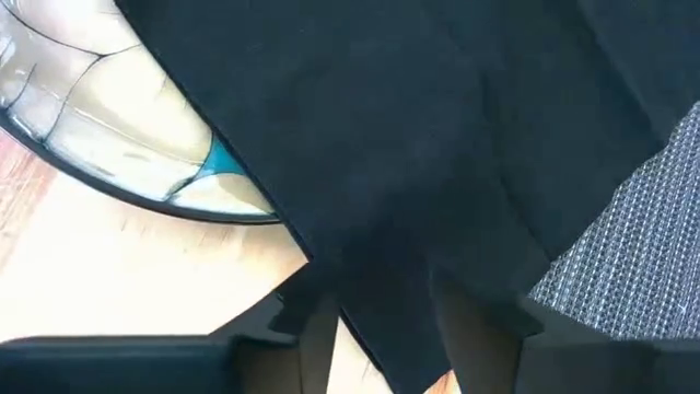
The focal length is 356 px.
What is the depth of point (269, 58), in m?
0.149
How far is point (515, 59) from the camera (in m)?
0.198
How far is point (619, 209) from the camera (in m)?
0.223
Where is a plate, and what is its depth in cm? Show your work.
Position in the image: (121, 143)
Endpoints: (62, 170), (174, 83)
Apparent size = √((174 - 62)² + (170 - 83)²) = 142 px
Actual size ≈ 5.1 cm
Distance from the camera = focal length × actual size / apparent size = 356 × 5.1 / 142 = 12.8 cm
